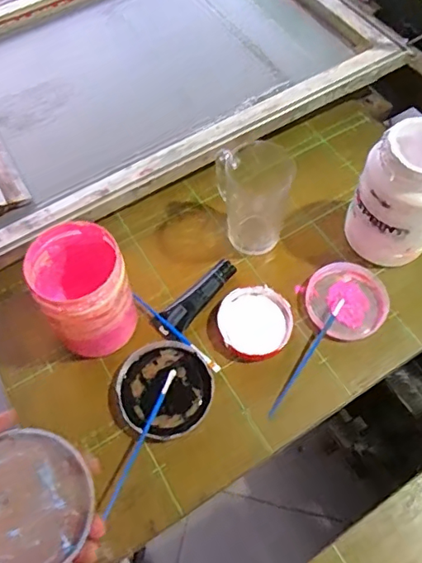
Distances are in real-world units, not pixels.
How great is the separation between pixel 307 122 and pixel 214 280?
11.70 inches

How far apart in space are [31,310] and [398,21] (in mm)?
780

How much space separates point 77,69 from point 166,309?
42.2 cm

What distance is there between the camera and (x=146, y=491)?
50.9cm

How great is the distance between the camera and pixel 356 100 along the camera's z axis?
769 millimetres

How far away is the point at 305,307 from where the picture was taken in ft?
1.964

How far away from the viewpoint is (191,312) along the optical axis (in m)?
0.585

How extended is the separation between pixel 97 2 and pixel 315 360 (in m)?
0.700

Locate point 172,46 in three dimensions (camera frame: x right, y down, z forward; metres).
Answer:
(-0.060, -0.369, 0.780)

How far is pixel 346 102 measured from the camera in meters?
0.764

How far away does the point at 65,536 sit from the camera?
1.145ft

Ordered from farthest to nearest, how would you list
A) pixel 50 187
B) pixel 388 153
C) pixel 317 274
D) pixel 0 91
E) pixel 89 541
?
1. pixel 0 91
2. pixel 50 187
3. pixel 317 274
4. pixel 388 153
5. pixel 89 541

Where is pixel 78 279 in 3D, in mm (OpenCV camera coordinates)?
(-143, -5, 560)

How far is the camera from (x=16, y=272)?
0.611 m

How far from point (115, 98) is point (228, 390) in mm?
453

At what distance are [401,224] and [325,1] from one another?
1.462 ft

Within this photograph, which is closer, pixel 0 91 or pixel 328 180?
pixel 328 180

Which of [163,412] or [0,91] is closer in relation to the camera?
[163,412]

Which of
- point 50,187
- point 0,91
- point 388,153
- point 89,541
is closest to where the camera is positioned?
point 89,541

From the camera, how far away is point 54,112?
28.95 inches

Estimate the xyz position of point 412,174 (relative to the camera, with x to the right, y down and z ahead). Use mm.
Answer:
(197, -106, 500)

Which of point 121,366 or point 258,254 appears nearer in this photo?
point 121,366

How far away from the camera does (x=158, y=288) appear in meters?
0.617
